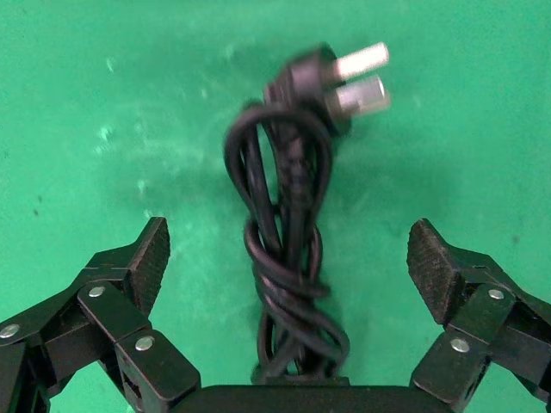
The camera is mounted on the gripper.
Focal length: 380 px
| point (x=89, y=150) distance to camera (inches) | 6.8 |
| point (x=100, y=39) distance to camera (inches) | 6.4 |
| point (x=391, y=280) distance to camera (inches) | 7.2 |
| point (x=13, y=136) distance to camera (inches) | 6.8 |
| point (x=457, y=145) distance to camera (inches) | 6.7 |
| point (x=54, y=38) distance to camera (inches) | 6.5 |
